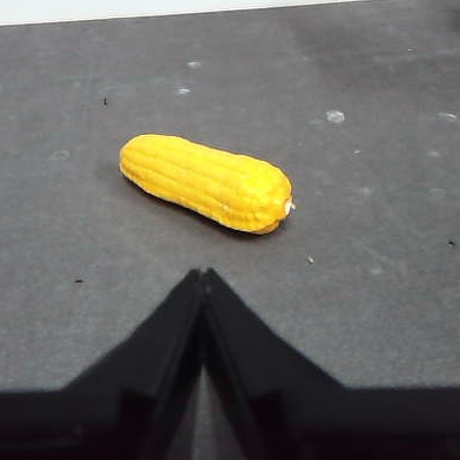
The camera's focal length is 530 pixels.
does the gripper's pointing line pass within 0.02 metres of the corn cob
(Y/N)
N

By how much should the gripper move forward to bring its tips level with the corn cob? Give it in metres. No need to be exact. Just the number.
0.20

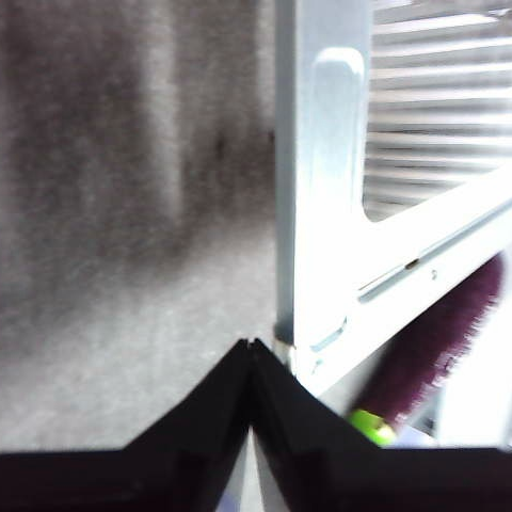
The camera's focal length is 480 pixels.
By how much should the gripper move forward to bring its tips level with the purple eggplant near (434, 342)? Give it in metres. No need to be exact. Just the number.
0.14

